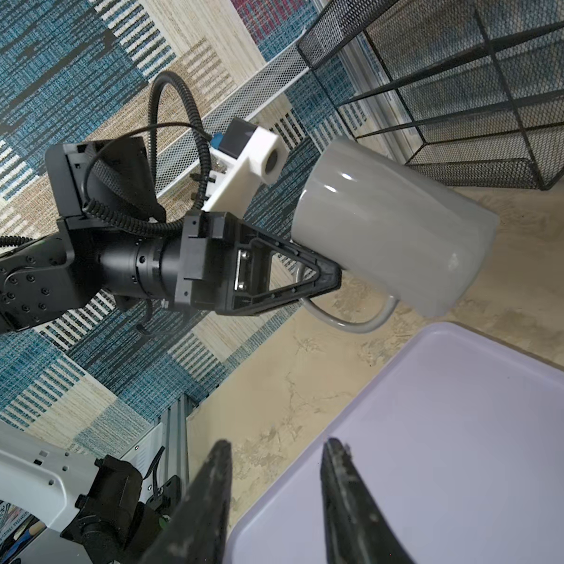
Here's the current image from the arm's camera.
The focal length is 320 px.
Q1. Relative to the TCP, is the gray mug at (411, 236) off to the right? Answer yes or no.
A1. Yes

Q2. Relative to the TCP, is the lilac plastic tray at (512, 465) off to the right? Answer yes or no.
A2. Yes

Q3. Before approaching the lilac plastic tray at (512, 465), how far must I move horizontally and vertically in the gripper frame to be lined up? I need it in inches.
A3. 8.0 inches to the right / 6.5 inches down

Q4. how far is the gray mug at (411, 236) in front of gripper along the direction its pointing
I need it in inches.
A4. 4.7 inches

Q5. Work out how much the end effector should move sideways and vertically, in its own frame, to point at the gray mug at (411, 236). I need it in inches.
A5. 3.3 inches to the right / 0.9 inches up

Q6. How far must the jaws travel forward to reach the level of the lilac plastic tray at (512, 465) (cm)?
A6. 10.9 centimeters

